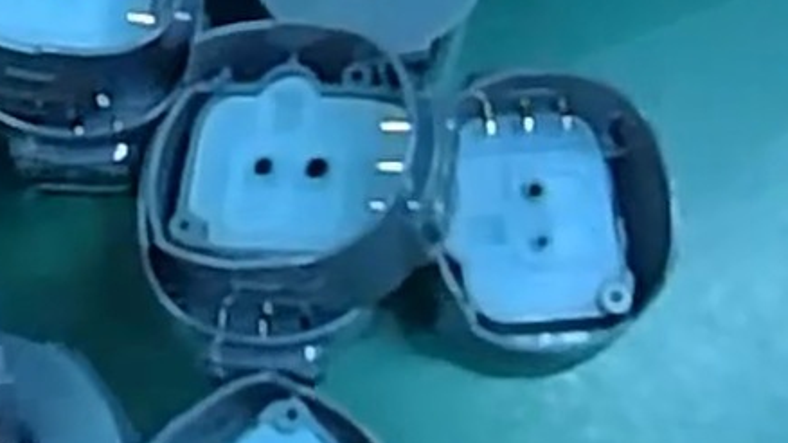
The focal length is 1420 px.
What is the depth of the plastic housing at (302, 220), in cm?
13.5
